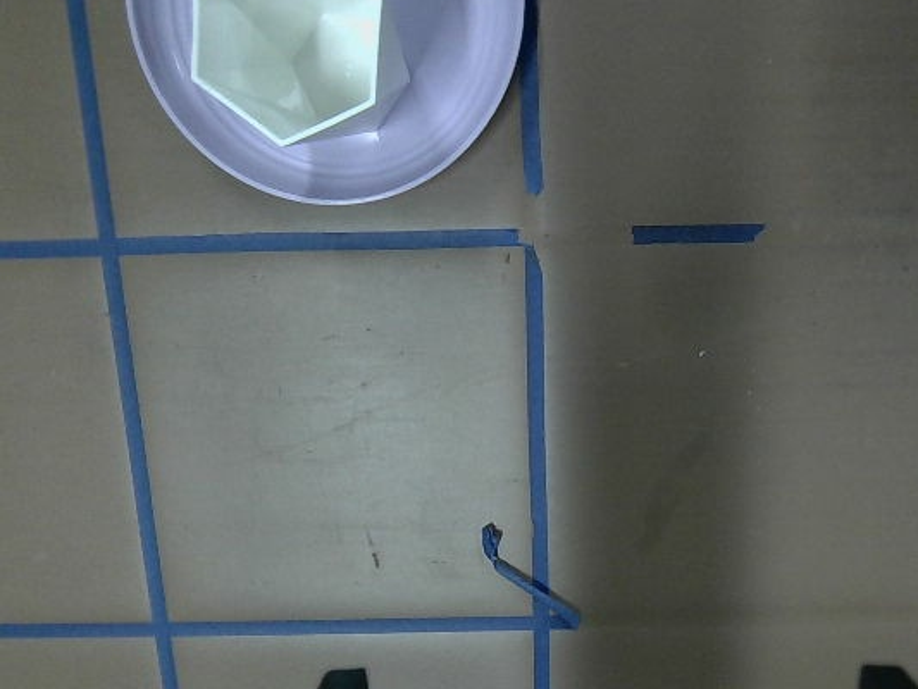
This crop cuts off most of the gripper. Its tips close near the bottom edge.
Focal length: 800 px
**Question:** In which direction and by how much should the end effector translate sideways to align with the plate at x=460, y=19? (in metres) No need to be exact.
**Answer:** 0.06 metres to the left

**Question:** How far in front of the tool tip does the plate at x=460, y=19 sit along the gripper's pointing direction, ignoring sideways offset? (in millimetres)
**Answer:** 280 millimetres

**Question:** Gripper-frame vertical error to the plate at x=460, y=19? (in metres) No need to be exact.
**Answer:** 0.22 metres up

